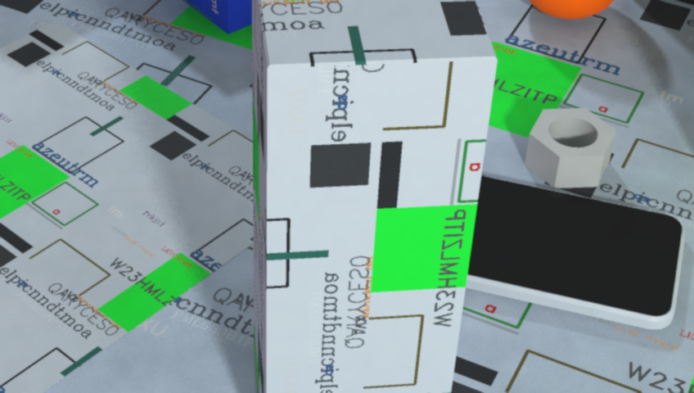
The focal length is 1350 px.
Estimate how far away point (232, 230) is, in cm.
64.1
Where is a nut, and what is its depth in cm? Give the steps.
Position in the image: (570, 147)
Opposite edges: (528, 139), (610, 156)
Size in the image = √((610 − 528)² + (156 − 139)²) = 84 px
Actual size ≈ 4.1 cm
Depth = focal length × actual size ÷ size in the image = 1350 × 4.1 ÷ 84 = 65.9 cm
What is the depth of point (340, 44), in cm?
41.7
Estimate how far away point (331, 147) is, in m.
0.43
